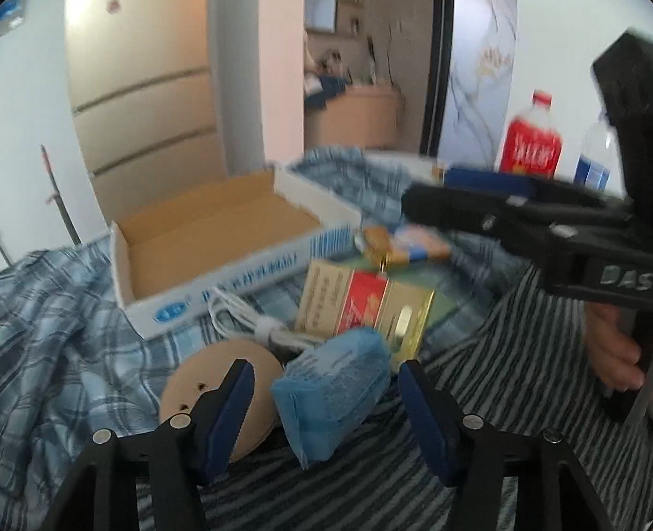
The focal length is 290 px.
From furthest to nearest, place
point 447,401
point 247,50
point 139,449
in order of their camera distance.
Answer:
point 247,50 → point 447,401 → point 139,449

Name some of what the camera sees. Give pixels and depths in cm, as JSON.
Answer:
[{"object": "round tan disc", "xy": [213, 364], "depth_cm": 15.9}, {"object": "blue sponge-like pack", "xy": [334, 385], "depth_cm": 11.0}, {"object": "red bottle", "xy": [533, 137], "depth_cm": 30.0}, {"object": "striped cloth", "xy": [349, 511], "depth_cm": 10.0}]

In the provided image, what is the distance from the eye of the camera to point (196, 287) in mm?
212

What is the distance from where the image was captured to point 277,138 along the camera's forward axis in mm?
1290

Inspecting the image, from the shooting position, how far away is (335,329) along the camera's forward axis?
0.19 meters

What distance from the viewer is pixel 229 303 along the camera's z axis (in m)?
0.21

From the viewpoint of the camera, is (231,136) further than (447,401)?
Yes

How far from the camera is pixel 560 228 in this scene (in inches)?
2.56

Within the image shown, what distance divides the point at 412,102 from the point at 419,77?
20.5 centimetres

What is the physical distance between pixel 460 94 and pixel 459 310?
198.5 centimetres

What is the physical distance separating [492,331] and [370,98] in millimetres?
1695

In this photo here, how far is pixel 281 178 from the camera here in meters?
0.40

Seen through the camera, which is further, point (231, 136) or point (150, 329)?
point (231, 136)

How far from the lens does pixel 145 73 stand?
67.1 cm

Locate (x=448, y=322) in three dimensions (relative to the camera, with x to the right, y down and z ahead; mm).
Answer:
(105, 48, 229)

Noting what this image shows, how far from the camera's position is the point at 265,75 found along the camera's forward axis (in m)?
1.06

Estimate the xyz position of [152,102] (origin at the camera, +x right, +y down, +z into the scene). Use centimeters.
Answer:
(-59.7, -58.1, 75.3)

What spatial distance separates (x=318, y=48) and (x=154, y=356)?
2.03 meters
